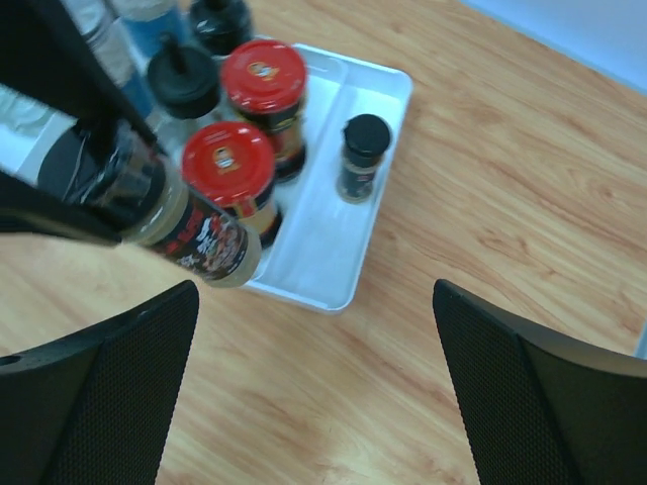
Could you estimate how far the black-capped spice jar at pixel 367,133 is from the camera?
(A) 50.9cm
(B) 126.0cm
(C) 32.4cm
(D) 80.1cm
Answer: (C)
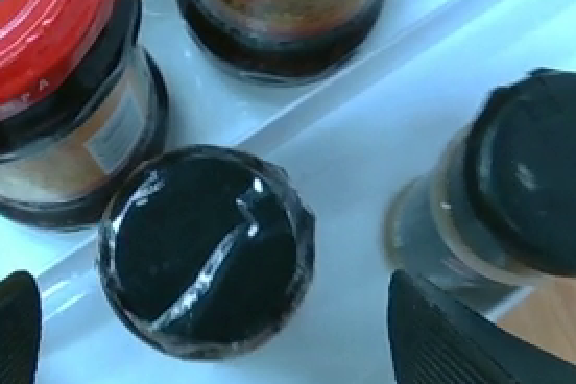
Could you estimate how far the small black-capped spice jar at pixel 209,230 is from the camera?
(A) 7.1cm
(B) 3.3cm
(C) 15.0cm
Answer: (C)
